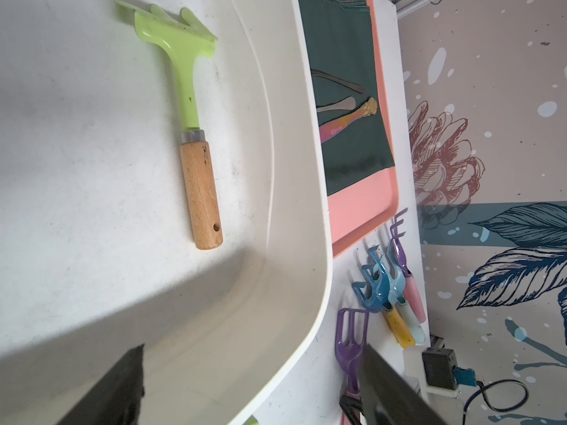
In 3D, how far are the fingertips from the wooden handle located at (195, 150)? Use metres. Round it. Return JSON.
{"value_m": 0.15}

